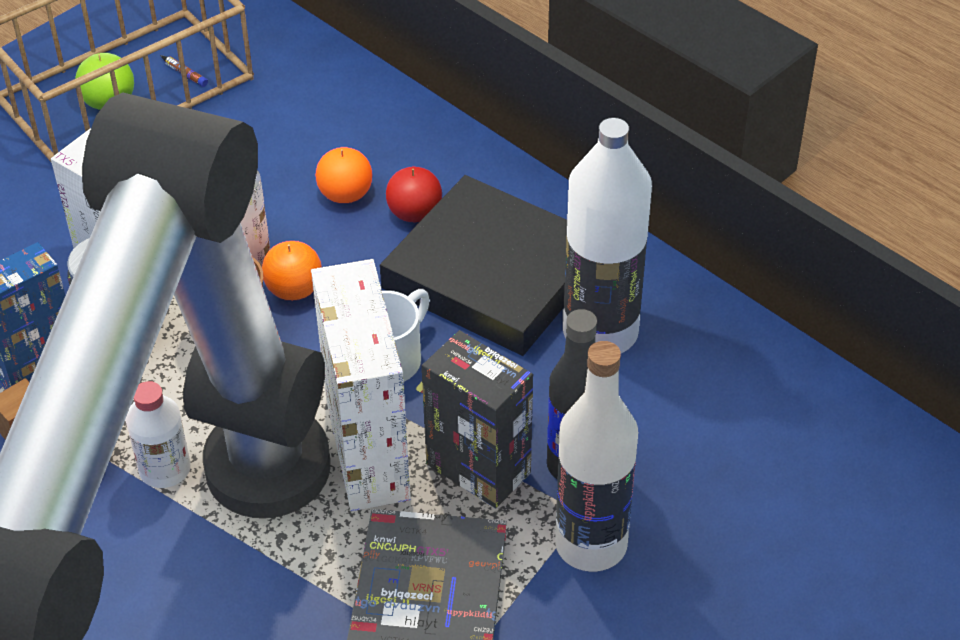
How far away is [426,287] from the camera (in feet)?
6.689

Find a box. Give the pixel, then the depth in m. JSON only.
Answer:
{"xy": [485, 264], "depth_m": 2.060}

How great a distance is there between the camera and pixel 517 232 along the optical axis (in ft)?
6.873

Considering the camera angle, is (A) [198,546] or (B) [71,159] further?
(B) [71,159]

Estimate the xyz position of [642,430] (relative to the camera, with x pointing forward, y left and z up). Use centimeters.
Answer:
(194.7, -17.9, -12.2)

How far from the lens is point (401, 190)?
212.4 cm

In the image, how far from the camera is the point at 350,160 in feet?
7.056

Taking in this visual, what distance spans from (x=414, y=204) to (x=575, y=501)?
20.68 inches

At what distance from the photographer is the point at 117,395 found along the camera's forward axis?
1377 millimetres

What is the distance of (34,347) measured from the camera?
193.1 cm

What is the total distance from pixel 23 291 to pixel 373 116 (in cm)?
59.9

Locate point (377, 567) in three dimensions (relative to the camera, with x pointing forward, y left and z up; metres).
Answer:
(1.809, 0.105, -0.254)

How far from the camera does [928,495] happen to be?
74.22 inches

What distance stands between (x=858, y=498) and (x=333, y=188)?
0.731 m

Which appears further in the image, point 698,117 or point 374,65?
point 698,117

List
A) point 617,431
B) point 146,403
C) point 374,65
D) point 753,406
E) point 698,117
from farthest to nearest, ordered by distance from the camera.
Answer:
point 698,117 → point 374,65 → point 753,406 → point 146,403 → point 617,431

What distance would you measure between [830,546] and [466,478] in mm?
388

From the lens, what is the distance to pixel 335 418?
185.8 cm
